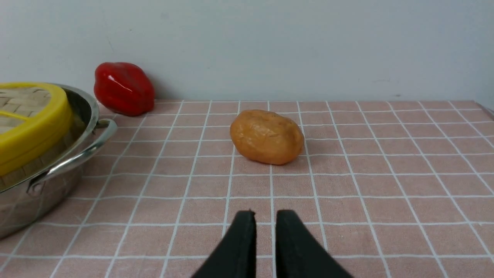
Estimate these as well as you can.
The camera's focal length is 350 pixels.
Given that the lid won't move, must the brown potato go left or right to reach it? Left.
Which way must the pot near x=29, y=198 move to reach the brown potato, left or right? Right.
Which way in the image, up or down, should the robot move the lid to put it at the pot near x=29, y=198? Down.
